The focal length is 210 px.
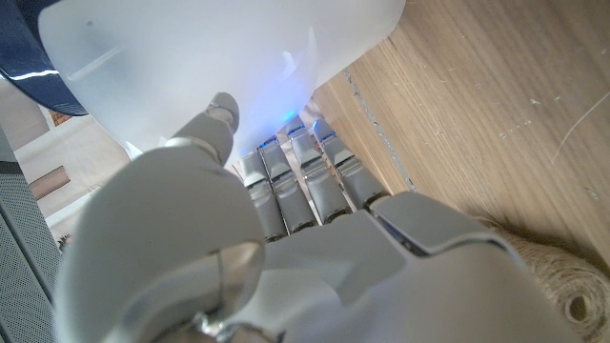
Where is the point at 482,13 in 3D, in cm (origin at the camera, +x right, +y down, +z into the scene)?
(13.0, -10.7, 15.3)

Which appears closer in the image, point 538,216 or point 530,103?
point 530,103

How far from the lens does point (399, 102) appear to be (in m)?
0.286

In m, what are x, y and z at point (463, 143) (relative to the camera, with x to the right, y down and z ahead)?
(0.173, -0.032, 0.226)

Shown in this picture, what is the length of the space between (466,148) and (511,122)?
0.179 feet

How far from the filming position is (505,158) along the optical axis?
192 mm

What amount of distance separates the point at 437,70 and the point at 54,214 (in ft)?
3.075

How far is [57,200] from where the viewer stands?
0.607 metres

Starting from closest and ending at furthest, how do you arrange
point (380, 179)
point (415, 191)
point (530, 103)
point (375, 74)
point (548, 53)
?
point (548, 53)
point (530, 103)
point (375, 74)
point (415, 191)
point (380, 179)

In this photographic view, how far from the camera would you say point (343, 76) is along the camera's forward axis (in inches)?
15.47

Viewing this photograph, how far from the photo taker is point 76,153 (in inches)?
24.33

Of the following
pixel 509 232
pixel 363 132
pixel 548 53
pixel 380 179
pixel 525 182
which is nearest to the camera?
pixel 548 53

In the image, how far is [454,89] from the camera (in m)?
0.203

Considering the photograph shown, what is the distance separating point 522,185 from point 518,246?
51 mm

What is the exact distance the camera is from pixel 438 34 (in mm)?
189

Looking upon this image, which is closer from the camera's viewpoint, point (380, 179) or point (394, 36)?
point (394, 36)

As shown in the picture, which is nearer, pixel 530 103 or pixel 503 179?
pixel 530 103

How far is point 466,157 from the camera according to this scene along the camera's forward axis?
0.232 meters

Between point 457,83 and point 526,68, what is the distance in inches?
2.10

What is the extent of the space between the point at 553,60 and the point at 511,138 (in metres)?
0.063

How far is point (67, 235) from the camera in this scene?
59.8cm

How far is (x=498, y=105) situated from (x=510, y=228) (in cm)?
13.2

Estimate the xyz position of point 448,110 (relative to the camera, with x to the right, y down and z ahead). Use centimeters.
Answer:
(15.4, -6.2, 22.2)
